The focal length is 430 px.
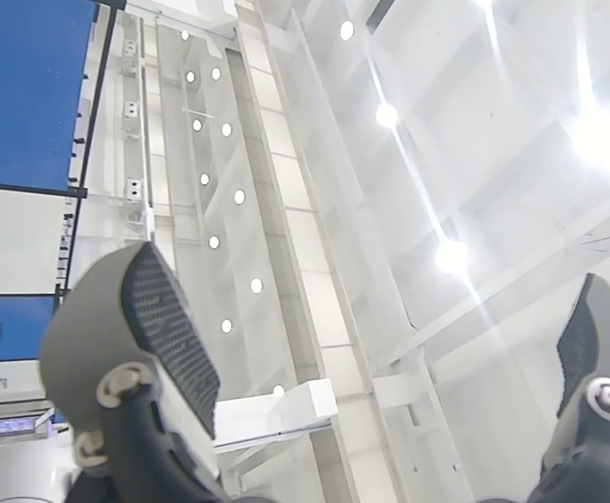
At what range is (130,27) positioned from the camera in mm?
8162

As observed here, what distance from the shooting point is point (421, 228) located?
182.71 inches

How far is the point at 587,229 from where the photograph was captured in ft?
10.356

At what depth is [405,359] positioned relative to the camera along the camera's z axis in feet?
15.712

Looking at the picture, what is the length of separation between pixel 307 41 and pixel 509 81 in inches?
142.48

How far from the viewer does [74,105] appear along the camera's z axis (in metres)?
2.555

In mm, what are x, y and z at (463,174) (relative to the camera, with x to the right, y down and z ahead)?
(1635, -800, 4207)

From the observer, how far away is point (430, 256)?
4573 millimetres

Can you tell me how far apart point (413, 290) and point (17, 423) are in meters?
5.118

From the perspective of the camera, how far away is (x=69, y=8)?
2.147 m

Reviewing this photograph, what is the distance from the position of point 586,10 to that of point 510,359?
314.0 cm

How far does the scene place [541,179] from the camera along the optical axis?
3.539 m

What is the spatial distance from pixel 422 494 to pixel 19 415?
16.244ft

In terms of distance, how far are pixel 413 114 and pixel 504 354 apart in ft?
9.282

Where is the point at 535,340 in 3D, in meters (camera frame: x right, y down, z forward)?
(2.028, 0.795, 3.473)

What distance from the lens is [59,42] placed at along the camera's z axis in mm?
2265

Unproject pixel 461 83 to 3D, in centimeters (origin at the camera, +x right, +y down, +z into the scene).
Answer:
(161.5, -175.7, 420.8)

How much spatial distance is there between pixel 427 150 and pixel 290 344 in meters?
3.029
